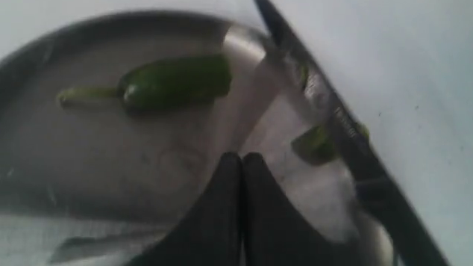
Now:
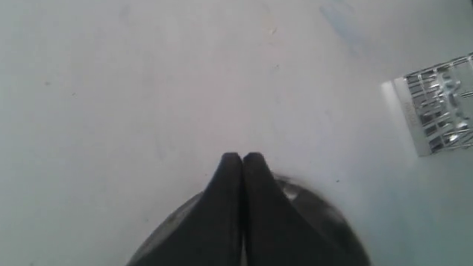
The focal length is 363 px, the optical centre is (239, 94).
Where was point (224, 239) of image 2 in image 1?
on the gripper
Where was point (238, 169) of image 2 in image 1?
on the gripper
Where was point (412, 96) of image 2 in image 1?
out of view
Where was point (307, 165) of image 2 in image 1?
[211, 9]
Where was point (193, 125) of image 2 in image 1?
[23, 0]
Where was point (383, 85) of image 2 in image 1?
out of view
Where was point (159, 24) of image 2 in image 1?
out of view
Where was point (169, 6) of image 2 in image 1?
out of view
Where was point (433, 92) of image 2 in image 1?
out of view
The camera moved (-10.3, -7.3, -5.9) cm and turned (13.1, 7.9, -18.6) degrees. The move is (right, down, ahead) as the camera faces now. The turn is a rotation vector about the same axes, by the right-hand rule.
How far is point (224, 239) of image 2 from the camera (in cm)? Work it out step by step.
In image 1: it moves with the camera, so can't triangulate
Estimated depth ~ 7.1 cm
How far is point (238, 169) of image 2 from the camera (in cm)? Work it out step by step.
In image 1: it moves with the camera, so can't triangulate
Estimated depth ~ 10.2 cm
